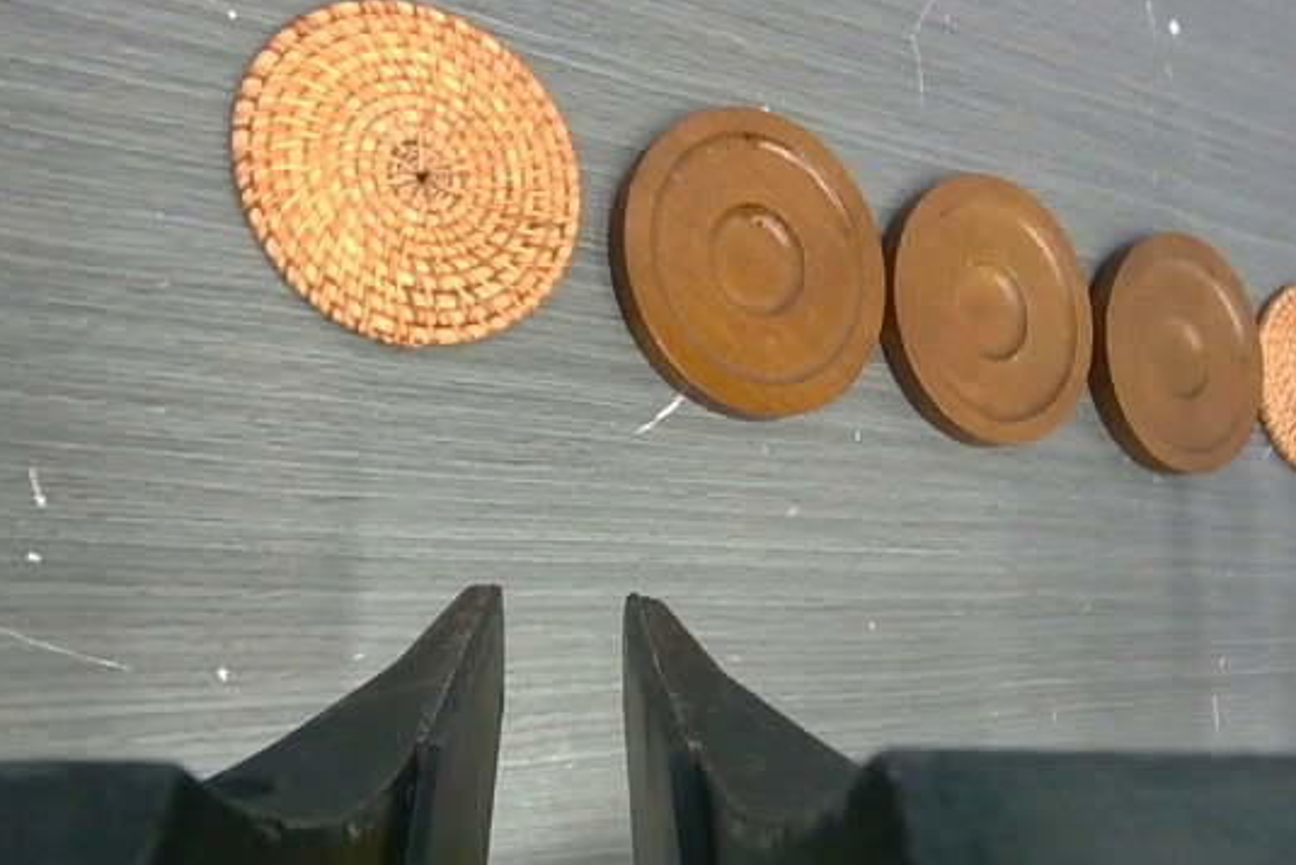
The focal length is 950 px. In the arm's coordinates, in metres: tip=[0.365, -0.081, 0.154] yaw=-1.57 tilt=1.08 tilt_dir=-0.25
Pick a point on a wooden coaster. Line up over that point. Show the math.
Wooden coaster: pixel (403, 153)
Spot straight below the gripper: (363, 620)
Error right in the picture ≈ 0.003 m
Error up in the picture ≈ 0.138 m
Picture right, in the arm's axes = (cos(yaw), sin(yaw)) = (cos(-1.57), sin(-1.57)) = (0.001, -1.000)
Picture up, in the arm's axes = (-sin(yaw), cos(yaw)) = (1.000, 0.001)
Move = error right · picture right + error up · picture up = 0.003 · (0.001, -1.000) + 0.138 · (1.000, 0.001) = (0.138, -0.003) m
Goal = tip + move = (0.365, -0.081) + (0.138, -0.003) = (0.503, -0.084) m
Length of the move = √(0.138² + (-0.003)²) = 0.138 m
Lined up before the move (within 0.02 m)? 0.138 ≥ 0.02, so no
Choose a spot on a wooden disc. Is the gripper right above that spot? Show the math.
Wooden disc: pixel (747, 262)
Spot straight below the gripper: (363, 620)
Error right in the picture ≈ 0.126 m
Error up in the picture ≈ 0.125 m
Picture right, in the arm's axes = (cos(yaw), sin(yaw)) = (cos(-1.57), sin(-1.57)) = (0.001, -1.000)
Picture up, in the arm's axes = (-sin(yaw), cos(yaw)) = (1.000, 0.001)
Move = error right · picture right + error up · picture up = 0.126 · (0.001, -1.000) + 0.125 · (1.000, 0.001) = (0.125, -0.126) m
Goal = tip + move = (0.365, -0.081) + (0.125, -0.126) = (0.490, -0.207) m
Length of the move = √(0.125² + (-0.126)²) = 0.177 m
Lined up (within 0.02 m)? 0.177 ≥ 0.02, so no
